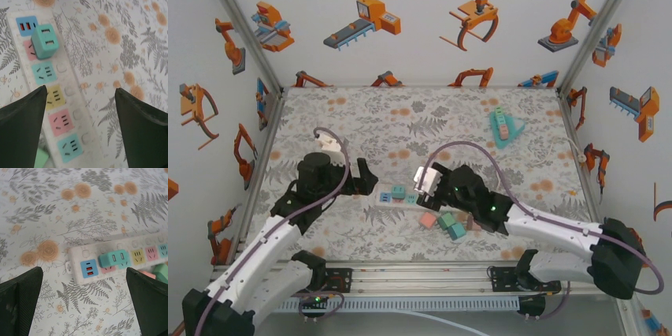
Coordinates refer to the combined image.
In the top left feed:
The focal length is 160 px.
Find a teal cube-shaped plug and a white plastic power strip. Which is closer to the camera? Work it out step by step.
Teal cube-shaped plug: pixel (44, 40), depth: about 22.3 cm
White plastic power strip: pixel (78, 104), depth: about 27.0 cm
Comparison: 22.3 < 27.0
Answer: teal cube-shaped plug
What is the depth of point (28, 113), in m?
0.099
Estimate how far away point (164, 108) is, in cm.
38.7
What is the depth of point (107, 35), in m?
0.368
